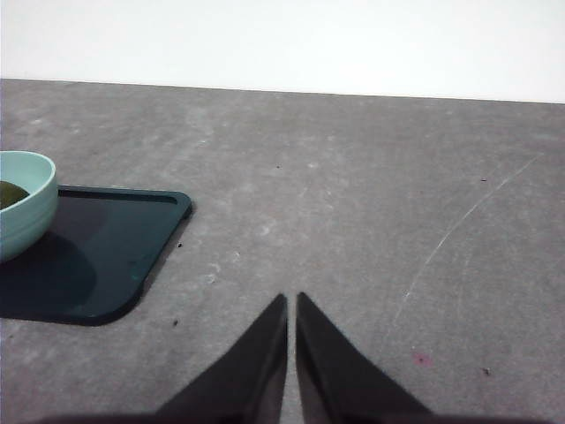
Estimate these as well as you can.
Q1. Going by depth from the camera, is the point at (x=504, y=391) the nearer one relative to the point at (x=509, y=237)? Write 1 for yes and 0 for no.
A1. 1

Q2. Going by depth from the camera, is the point at (x=199, y=105) the nearer one relative to the point at (x=82, y=286)? Write 1 for yes and 0 for no.
A2. 0

Q3. Going by depth from the camera, is the point at (x=178, y=162) the nearer one relative to the point at (x=226, y=94)? Write 1 for yes and 0 for no.
A3. 1

Q4. I need to know: is the point at (x=274, y=175) over 0.2 meters from the camera? Write 1 for yes and 0 for no.
A4. 1

Q5. Distance between the point at (x=226, y=94) and the point at (x=274, y=175) please
A5. 0.308 meters.

Q6. I'm wondering how far the point at (x=509, y=237) is from the point at (x=82, y=286).
A6. 0.345 meters.

